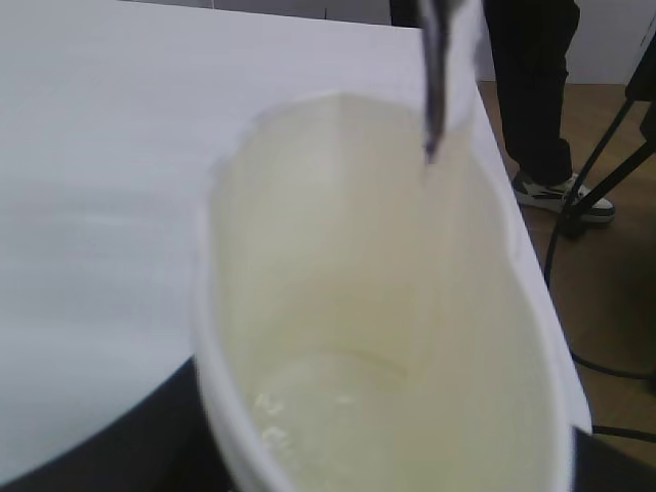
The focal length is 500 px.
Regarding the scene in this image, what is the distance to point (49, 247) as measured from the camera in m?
0.243

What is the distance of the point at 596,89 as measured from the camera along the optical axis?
1768 millimetres

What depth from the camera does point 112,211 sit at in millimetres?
264

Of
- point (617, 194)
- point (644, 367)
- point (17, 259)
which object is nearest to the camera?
point (17, 259)

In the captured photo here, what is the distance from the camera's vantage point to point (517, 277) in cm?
24.2

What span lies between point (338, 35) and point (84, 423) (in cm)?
37.0

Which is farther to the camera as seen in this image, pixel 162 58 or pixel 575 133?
pixel 575 133

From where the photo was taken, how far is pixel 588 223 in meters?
1.257

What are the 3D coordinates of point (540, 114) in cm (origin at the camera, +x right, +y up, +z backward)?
(44.7, 24.2, -106.8)

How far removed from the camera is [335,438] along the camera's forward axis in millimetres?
175

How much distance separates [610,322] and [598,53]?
1056 mm

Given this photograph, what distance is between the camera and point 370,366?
0.195 m

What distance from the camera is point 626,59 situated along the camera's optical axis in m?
1.694

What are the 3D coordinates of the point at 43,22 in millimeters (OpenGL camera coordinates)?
(-238, 174, -426)

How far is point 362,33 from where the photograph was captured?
45.3cm

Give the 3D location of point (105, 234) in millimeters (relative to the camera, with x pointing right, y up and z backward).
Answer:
(-110, -2, -251)

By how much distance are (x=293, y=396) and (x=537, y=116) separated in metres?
1.043

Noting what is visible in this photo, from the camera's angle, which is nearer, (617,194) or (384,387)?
(384,387)

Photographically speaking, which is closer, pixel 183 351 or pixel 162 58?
pixel 183 351

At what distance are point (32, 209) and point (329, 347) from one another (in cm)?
17.4

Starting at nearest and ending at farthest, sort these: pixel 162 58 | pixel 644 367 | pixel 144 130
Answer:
pixel 144 130 → pixel 162 58 → pixel 644 367
